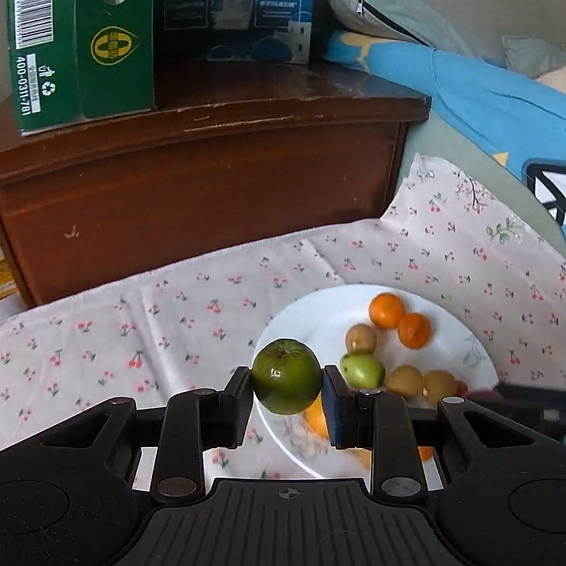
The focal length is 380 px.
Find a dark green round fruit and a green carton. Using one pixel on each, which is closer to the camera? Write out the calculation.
Dark green round fruit: at (286, 376), depth ~ 14.0 cm
Green carton: at (79, 26), depth ~ 19.8 cm
Compare the depths: 14.0 < 19.8
Closer to the camera: dark green round fruit
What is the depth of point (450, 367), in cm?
30.9
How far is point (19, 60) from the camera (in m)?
0.192
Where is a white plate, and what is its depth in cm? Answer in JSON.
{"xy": [315, 313], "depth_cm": 34.2}
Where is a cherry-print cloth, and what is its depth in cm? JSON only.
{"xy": [110, 339], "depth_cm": 30.9}
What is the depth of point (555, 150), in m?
0.280
